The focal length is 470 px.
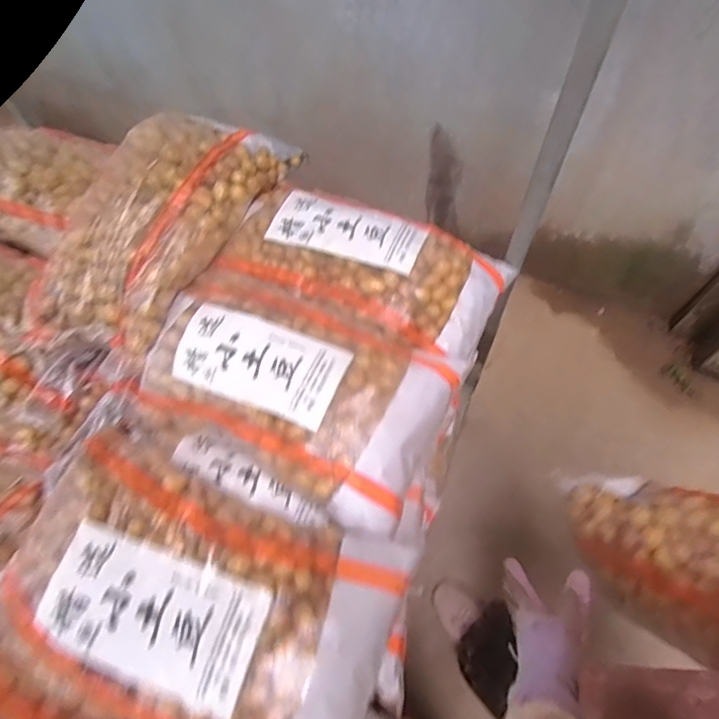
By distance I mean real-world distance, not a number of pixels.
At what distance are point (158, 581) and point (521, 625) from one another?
0.43 m

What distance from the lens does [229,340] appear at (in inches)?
29.91

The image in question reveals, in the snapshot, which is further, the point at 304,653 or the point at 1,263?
the point at 1,263

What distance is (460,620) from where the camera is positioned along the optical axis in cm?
114.1

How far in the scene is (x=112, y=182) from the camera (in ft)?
3.05

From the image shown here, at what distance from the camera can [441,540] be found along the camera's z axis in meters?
1.22

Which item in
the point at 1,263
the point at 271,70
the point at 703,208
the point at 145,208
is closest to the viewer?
the point at 145,208

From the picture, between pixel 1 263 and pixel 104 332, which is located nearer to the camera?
pixel 104 332

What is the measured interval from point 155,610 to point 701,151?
1459 mm

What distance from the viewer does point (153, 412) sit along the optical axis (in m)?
0.80

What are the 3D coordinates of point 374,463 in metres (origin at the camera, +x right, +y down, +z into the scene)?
(0.022, 0.150, 0.674)

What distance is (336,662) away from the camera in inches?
20.78

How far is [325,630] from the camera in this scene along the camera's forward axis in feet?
1.78

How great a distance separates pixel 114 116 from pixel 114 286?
1524mm

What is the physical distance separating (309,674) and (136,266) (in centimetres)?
69.1

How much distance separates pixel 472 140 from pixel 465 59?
0.21 metres

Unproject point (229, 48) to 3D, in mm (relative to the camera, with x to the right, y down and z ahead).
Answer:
(-386, -922, 1382)

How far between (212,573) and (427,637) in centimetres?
73.9

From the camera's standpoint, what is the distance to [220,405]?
2.445 ft

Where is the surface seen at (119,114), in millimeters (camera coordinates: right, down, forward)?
(-990, -1010, 1925)

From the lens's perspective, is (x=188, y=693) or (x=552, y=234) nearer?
(x=188, y=693)

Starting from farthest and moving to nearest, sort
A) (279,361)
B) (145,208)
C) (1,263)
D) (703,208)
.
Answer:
(703,208)
(1,263)
(145,208)
(279,361)

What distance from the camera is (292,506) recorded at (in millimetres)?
714
